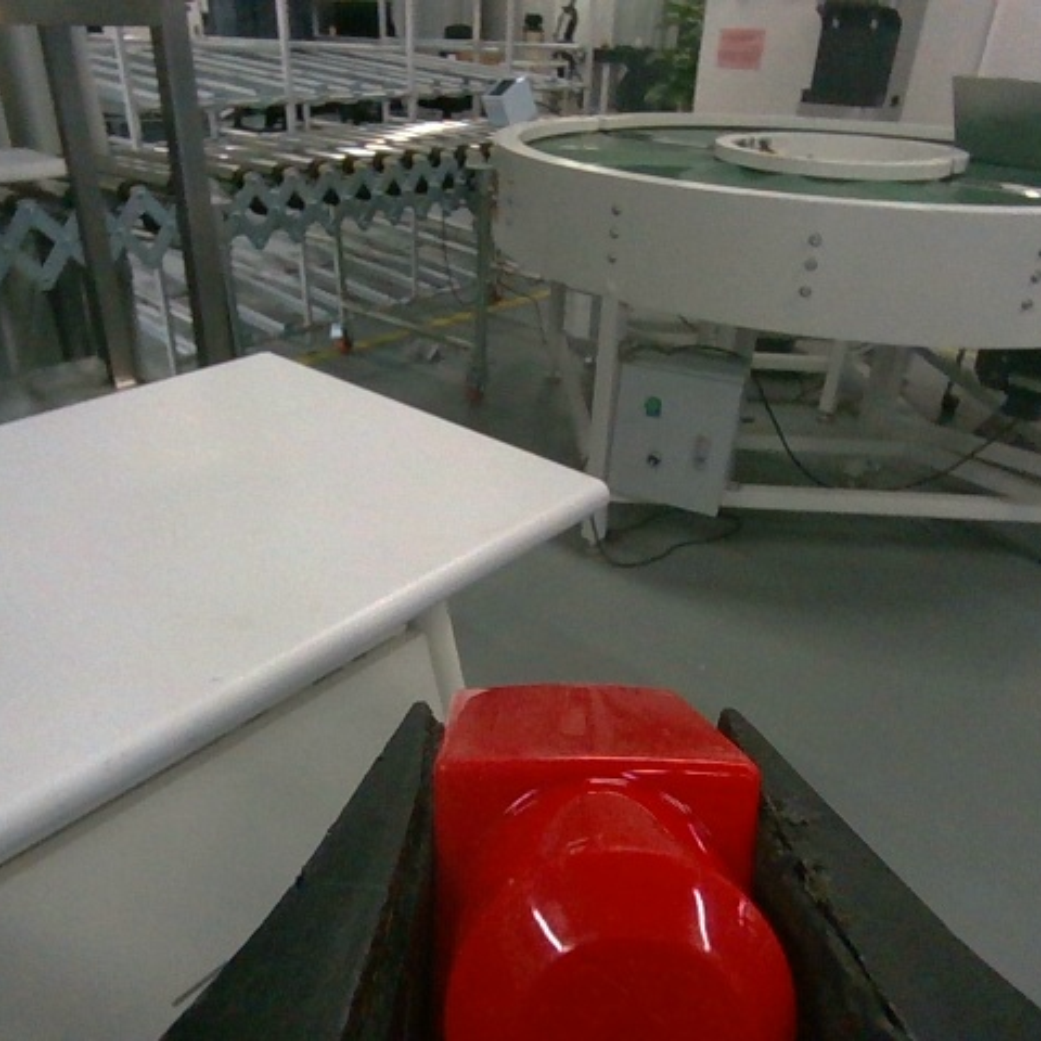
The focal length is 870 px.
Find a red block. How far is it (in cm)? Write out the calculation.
Position in the image: (597, 812)
Edge pixels: (439, 863), (751, 863)
Span in the image = 751 - 439 = 312 px
True span: about 2.9 cm
Depth = focal length * true span / span in the image = 870 * 2.9 / 312 = 8.1 cm
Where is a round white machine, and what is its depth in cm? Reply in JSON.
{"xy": [621, 207], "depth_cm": 166.9}
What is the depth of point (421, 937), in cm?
7.8
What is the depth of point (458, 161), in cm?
246.1
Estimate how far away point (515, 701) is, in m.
0.096
